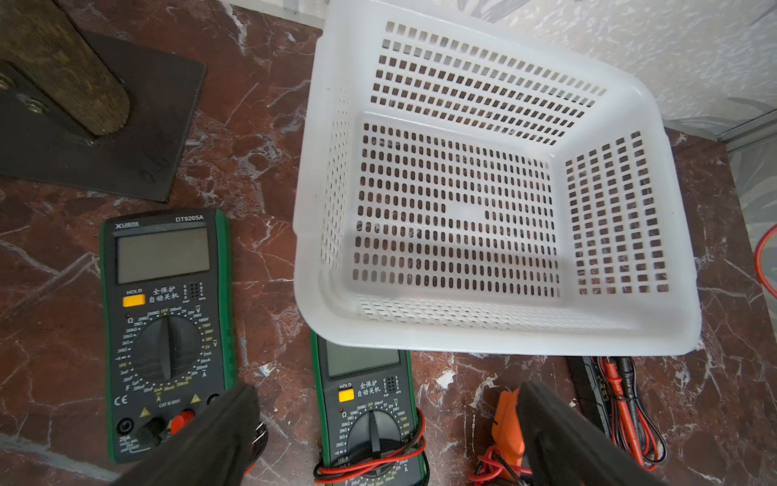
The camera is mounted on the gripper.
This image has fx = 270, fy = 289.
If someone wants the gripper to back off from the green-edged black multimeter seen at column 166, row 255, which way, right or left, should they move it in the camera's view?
Right.
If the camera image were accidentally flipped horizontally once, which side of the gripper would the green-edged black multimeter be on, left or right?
Right.
